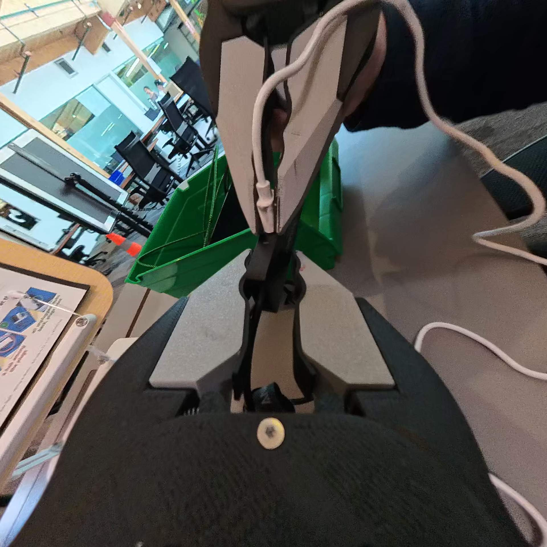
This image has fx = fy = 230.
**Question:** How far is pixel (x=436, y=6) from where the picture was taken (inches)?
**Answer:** 6.7 inches

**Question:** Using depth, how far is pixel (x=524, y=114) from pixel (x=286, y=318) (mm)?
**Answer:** 1593 millimeters

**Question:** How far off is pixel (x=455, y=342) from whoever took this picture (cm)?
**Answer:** 16.1 centimeters

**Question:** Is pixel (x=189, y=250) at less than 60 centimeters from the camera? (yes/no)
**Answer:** Yes

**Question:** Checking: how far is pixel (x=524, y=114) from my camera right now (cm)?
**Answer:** 105.4 centimeters

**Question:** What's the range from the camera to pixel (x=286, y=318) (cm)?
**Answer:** 25.8 centimeters

